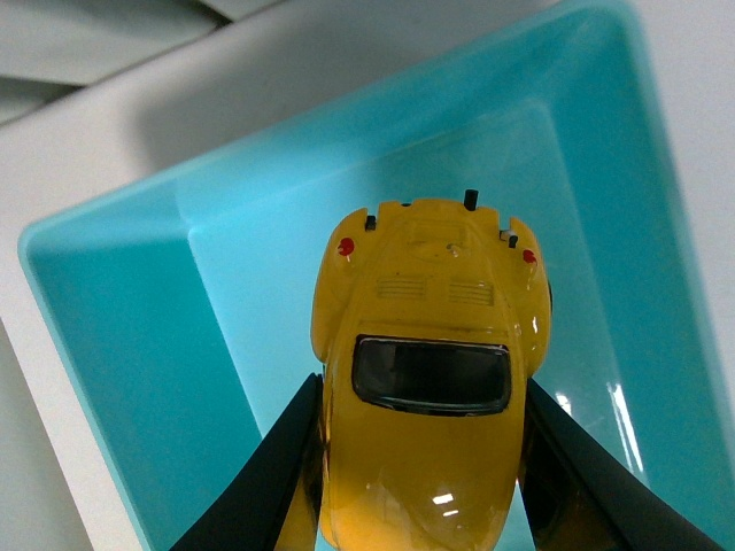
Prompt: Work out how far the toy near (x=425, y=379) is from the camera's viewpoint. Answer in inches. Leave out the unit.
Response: 3.0

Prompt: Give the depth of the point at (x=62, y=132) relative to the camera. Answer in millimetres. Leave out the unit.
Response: 288

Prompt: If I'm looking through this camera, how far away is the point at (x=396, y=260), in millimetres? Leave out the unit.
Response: 80

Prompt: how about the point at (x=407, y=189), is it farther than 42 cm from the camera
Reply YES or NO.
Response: NO

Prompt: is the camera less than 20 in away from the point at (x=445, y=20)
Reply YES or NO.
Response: YES

